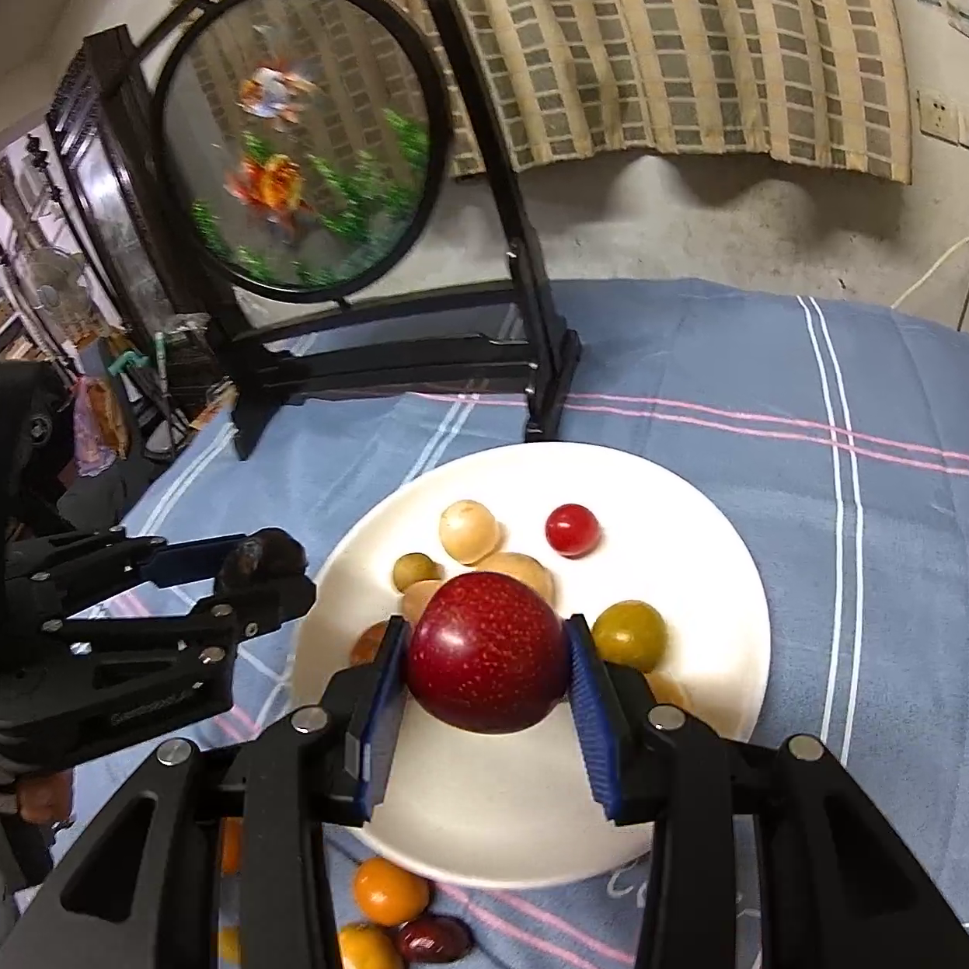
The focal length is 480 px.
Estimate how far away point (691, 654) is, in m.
0.213
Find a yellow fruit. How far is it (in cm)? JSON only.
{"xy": [390, 896], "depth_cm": 16.0}
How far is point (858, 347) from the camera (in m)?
0.298
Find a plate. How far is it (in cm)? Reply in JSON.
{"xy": [477, 811], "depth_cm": 19.8}
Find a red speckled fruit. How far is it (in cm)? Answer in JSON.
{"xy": [486, 664], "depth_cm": 9.6}
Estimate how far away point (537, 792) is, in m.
0.199
